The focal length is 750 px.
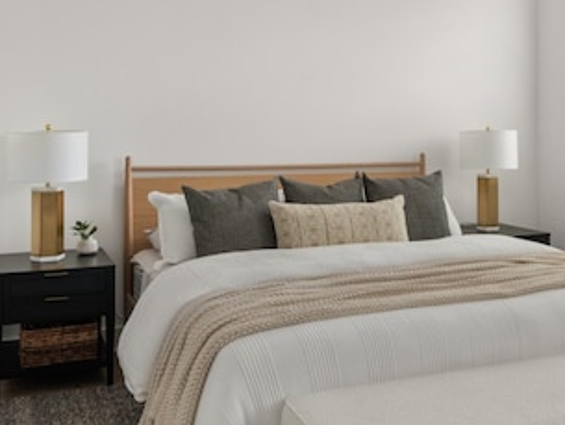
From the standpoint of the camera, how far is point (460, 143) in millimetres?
4962

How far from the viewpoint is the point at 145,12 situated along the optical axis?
432 centimetres

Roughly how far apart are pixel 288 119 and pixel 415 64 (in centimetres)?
100

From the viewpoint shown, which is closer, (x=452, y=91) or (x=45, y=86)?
(x=45, y=86)

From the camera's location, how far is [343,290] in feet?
9.46

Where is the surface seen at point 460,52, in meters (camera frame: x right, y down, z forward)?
(1.23, -1.10, 5.08)

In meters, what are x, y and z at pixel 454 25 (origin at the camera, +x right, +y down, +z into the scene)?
(1.19, -1.29, 5.05)

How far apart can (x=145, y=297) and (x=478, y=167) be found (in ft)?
7.77

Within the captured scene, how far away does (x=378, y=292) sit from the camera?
114 inches

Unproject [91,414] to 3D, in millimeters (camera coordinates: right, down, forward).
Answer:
(-837, 889, 3471)

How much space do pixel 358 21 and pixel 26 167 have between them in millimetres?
2255

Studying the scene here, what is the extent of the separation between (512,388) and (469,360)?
0.97ft

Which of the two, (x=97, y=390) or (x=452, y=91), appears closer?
(x=97, y=390)

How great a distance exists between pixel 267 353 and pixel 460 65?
326cm

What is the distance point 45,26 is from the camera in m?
4.15

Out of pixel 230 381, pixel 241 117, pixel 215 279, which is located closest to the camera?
pixel 230 381

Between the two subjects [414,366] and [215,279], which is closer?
[414,366]

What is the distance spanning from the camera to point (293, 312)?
263 centimetres

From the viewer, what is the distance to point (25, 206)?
13.8 ft

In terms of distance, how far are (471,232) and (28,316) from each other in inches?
105

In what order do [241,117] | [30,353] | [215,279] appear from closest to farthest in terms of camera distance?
[215,279] → [30,353] → [241,117]

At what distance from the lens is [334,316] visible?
2.64 meters

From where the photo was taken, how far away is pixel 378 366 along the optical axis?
2534 millimetres
